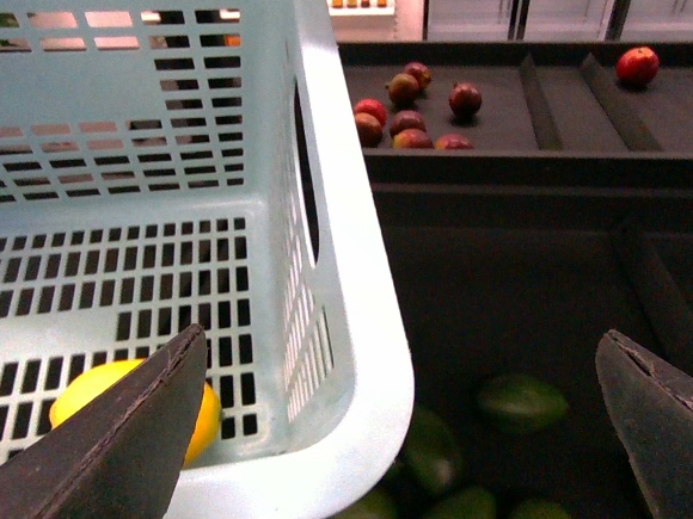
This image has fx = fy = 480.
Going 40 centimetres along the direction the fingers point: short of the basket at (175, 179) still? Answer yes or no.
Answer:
no
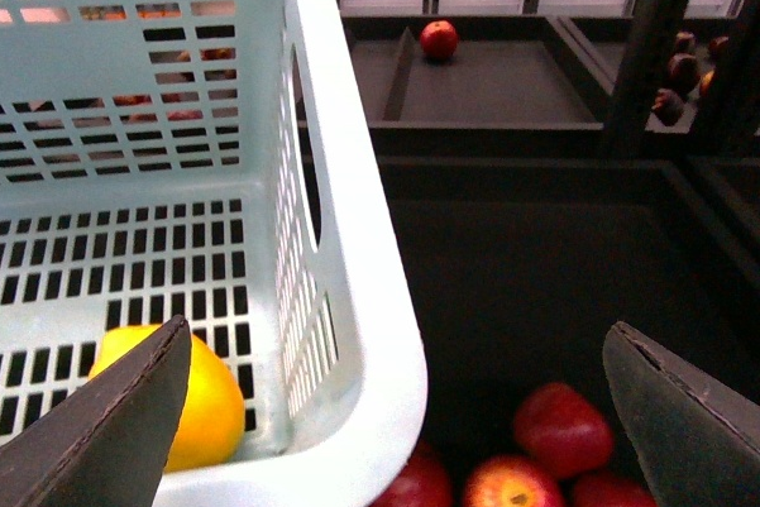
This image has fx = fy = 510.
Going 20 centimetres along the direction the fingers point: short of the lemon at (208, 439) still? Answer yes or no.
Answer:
no
